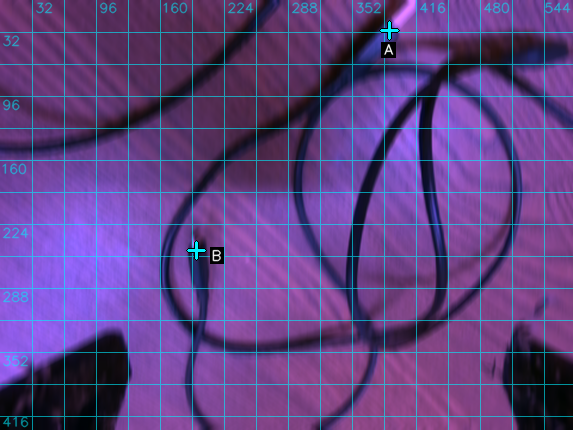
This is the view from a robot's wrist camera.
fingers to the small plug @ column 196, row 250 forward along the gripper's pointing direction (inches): 3.9
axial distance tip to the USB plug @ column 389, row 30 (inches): 4.2
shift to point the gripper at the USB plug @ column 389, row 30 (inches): 1.2 right, 2.8 up
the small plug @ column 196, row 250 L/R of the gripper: left
